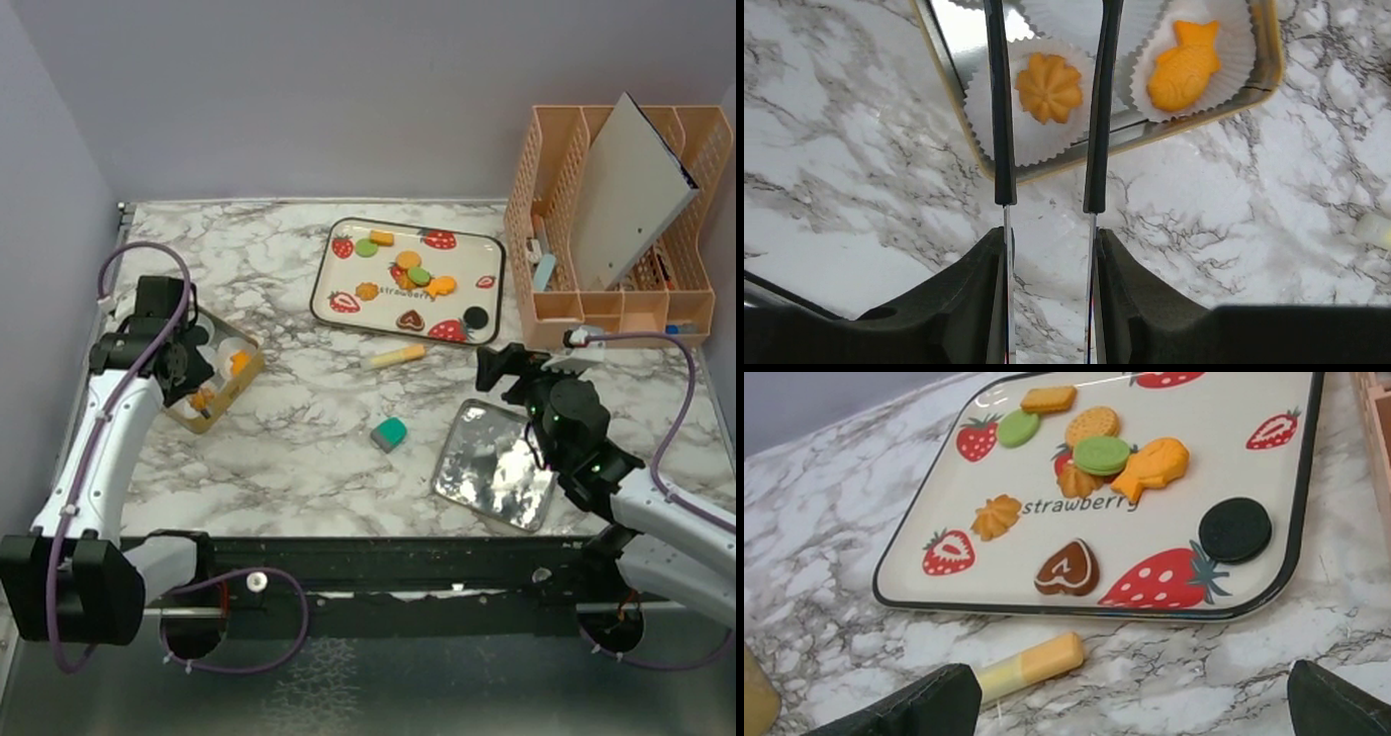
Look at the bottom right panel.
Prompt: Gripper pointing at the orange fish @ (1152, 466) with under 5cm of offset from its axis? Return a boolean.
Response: False

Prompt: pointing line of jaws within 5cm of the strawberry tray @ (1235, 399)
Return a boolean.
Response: False

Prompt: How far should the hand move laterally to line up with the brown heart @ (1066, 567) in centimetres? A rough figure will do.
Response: 5cm to the left.

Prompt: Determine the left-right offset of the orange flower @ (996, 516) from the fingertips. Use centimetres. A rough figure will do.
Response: 12cm to the left.

